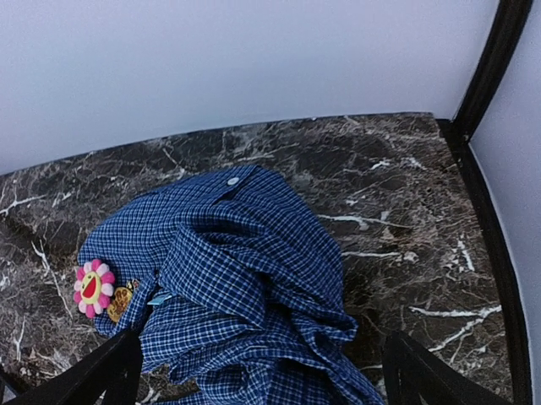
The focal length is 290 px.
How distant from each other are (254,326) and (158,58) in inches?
12.51

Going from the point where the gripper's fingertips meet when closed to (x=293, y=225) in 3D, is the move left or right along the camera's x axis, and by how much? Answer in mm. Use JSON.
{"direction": "right", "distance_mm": 26}

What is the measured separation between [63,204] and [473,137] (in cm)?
66.7

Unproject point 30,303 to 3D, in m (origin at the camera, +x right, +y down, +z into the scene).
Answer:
(-0.339, 0.147, 0.312)

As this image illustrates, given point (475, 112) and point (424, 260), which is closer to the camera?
point (424, 260)

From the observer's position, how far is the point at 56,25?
0.809 feet

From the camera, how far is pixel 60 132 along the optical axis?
1.318 ft

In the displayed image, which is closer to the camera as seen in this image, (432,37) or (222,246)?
(222,246)

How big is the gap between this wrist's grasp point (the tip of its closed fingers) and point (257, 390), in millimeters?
100

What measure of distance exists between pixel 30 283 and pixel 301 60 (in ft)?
1.62

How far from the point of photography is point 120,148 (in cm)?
42.9

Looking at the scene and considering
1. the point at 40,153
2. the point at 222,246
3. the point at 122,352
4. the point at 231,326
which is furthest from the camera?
the point at 40,153

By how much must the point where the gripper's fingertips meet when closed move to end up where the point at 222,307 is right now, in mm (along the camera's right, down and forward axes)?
(-26, 16, 84)

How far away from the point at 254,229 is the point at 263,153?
6.82 inches

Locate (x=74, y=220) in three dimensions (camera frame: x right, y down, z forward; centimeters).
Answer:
(-28.1, 2.6, 37.1)

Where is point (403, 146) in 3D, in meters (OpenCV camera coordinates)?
(0.189, -0.076, 0.351)

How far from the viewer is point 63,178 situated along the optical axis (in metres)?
0.42

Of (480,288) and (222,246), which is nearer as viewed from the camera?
(222,246)

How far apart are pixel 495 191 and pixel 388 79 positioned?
0.22m

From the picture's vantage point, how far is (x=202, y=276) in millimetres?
190

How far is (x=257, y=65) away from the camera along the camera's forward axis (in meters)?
0.33

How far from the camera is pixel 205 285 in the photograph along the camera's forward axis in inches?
7.33

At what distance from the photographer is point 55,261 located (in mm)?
341

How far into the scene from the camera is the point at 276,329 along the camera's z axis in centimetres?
18.1

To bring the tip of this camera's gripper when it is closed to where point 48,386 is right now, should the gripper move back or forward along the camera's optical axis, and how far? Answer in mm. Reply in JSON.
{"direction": "back", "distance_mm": 44}

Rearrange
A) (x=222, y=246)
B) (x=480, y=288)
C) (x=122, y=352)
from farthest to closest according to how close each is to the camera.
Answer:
(x=480, y=288), (x=222, y=246), (x=122, y=352)

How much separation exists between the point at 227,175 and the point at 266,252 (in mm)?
134
